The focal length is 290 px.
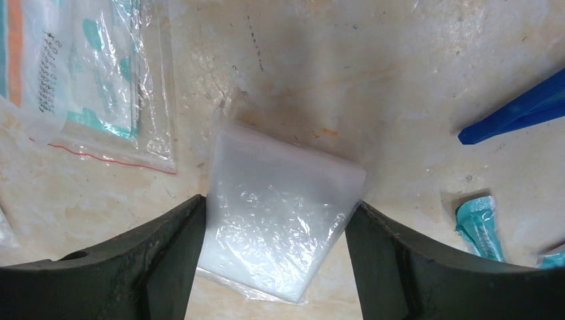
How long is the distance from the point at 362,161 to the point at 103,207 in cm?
16.9

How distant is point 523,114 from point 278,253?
0.380 feet

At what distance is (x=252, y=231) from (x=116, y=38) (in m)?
0.103

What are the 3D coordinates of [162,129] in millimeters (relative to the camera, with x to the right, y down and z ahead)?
(-61, -17, 146)

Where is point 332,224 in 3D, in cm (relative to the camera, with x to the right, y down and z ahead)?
(2.3, 2.8, 13.1)

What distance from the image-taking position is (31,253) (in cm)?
24.2

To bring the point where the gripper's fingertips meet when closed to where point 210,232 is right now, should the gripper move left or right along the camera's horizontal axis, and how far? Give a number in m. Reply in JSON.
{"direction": "left", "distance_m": 0.032}

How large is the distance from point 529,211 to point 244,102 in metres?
0.143

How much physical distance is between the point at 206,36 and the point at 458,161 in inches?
4.76

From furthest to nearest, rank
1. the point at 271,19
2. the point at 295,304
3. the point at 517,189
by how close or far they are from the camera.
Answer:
1. the point at 295,304
2. the point at 517,189
3. the point at 271,19

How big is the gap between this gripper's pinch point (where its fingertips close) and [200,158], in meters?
0.045

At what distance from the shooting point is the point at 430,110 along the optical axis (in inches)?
4.61

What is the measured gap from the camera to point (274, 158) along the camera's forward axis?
0.399 ft

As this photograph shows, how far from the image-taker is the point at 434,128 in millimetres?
121

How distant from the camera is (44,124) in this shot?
0.510 feet

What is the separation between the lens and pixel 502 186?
0.130 meters

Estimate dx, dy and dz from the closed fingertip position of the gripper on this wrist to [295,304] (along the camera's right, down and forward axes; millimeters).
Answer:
(13, 85, 63)

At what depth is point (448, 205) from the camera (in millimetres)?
141

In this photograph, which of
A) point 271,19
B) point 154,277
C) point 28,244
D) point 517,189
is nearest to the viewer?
point 154,277

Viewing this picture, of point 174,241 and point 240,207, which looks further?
point 240,207

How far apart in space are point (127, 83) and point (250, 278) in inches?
4.46

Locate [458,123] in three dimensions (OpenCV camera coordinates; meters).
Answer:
(0.073, -0.016, 0.118)

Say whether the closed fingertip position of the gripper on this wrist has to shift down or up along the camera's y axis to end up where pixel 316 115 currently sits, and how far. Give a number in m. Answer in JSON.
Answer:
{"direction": "up", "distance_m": 0.041}

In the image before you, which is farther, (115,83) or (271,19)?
(115,83)

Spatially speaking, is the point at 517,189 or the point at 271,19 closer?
the point at 271,19

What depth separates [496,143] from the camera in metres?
0.119

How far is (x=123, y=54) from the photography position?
0.124 meters
